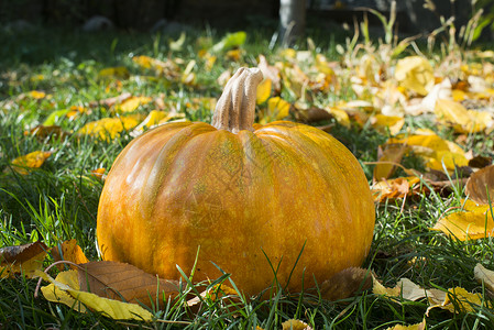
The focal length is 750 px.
Taking the fallen leaf at 91,299 as the closer one, how much farther is the pumpkin stem at 238,101?
Options: 5.0 cm | 8.6 cm | 14.9 cm
14.9 cm
What's the 3D distance the brown leaf at 124,283 to the fallen leaf at 91,299?
Options: 1.3 cm | 2.6 cm | 5.3 cm | 0.7 cm
5.3 cm
Give the depth of the brown leaf at 124,283 relative to the camera.
Options: 228.8 cm | 64.2 cm | 121.2 cm
64.2 cm
Say how far the point at 167,257 is from the pumpkin at 238,200.
Options: 8.0 cm | 5.6 cm
8.0 cm
Give the depth of the point at 217,142 relative to the camera.
Options: 68.9 cm | 253.9 cm | 132.3 cm | 487.4 cm
68.9 cm
Find the depth of the pumpkin at 238,200.
Options: 65.3 cm | 230.4 cm | 122.7 cm
65.3 cm
Can you measure the pumpkin stem at 238,101 to the point at 217,142?
Options: 23.3 cm | 6.9 cm | 12.7 cm
6.9 cm
